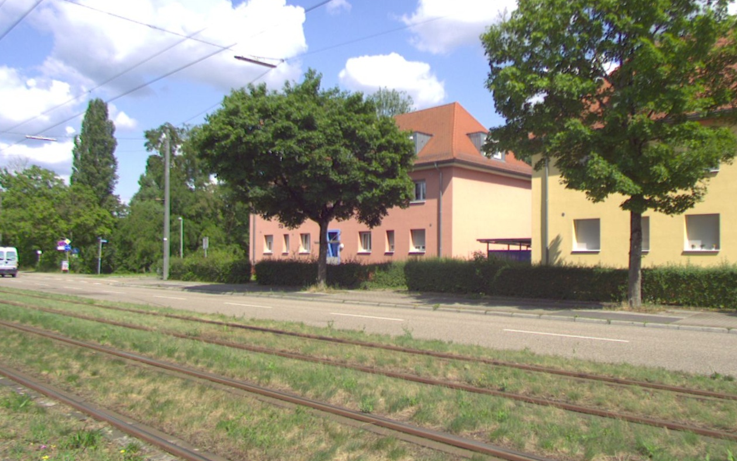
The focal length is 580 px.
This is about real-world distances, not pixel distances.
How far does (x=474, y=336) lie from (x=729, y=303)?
10324mm

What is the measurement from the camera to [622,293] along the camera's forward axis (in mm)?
19236

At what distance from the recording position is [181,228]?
63.2 m

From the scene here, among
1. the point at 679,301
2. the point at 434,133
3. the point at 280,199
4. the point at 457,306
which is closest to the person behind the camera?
the point at 679,301

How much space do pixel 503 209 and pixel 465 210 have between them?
13.2 feet

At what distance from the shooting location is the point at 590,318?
15678 mm

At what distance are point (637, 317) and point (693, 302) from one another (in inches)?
131

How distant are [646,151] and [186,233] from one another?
2125 inches

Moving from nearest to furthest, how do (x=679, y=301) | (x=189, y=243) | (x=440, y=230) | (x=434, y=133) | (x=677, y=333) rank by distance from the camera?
(x=677, y=333) < (x=679, y=301) < (x=440, y=230) < (x=434, y=133) < (x=189, y=243)

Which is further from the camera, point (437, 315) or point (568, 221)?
point (568, 221)

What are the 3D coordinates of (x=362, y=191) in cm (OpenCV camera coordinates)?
(-20, -166, 2557)

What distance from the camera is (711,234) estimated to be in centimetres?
2095

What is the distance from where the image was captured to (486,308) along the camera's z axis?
1948cm

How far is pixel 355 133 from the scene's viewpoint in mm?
25710

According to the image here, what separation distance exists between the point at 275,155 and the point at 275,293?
679cm

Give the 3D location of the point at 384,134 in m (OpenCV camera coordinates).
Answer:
(0.74, -4.15, 26.13)

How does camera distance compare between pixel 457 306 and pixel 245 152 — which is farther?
pixel 245 152

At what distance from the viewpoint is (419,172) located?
34.1 meters

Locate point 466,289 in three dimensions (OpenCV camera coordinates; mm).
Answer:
(4065, 2384, 23825)

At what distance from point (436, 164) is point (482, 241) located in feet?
16.4

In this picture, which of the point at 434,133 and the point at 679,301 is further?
the point at 434,133

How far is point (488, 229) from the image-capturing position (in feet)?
114

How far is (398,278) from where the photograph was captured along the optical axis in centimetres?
2863
